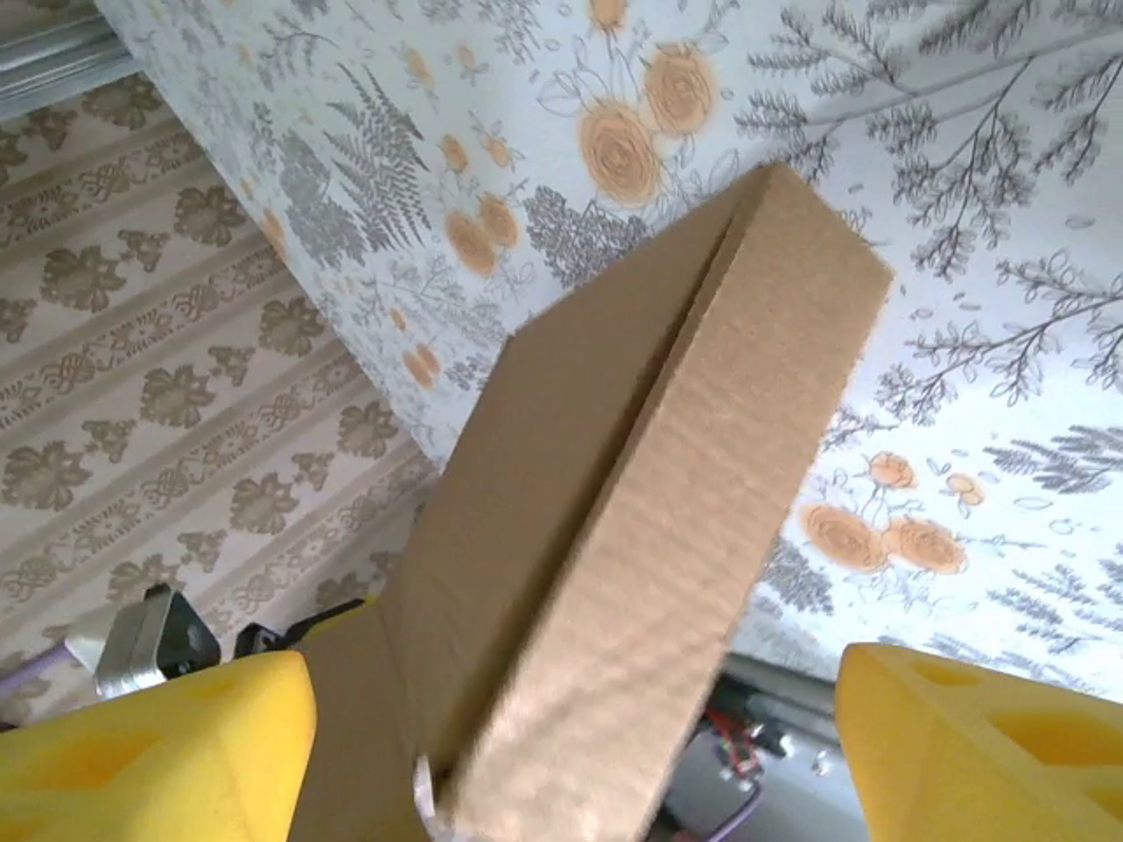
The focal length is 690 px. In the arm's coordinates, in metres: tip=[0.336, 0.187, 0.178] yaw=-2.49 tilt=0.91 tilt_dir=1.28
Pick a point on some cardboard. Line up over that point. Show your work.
Cardboard: pixel (539, 644)
Where the gripper would land: (1066, 175)
Gap right in the picture ≈ -0.014 m
Gap up in the picture ≈ -0.025 m
Picture right, in the arm's axes = (cos(yaw), sin(yaw)) = (cos(-2.49), sin(-2.49)) = (-0.795, -0.606)
Picture up, in the arm's axes = (-sin(yaw), cos(yaw)) = (0.606, -0.795)
Move = gap right * picture right + gap up * picture up = -0.014 * (-0.795, -0.606) + (-0.025) * (0.606, -0.795) = (-0.004, 0.028) m
New position = tip + move = (0.336, 0.187) + (-0.004, 0.028) = (0.332, 0.215) m
Distance to move = sqrt((-0.004)^2 + 0.028^2) = 0.028 m
Lined up before moving (within 0.02 m)? 0.028 >= 0.02, so no
